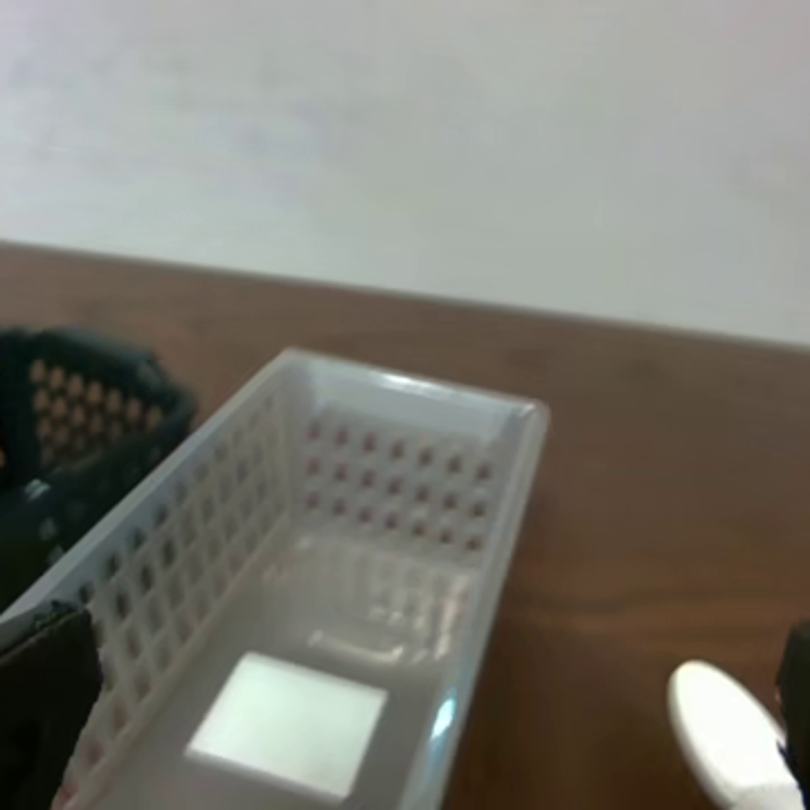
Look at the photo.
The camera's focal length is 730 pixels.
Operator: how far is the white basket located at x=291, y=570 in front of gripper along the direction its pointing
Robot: That'd be 20.2cm.
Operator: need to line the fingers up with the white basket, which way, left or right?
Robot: Pretty sure it's left.
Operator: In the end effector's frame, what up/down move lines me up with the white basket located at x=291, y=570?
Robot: It's 13.9cm down in the gripper's frame.
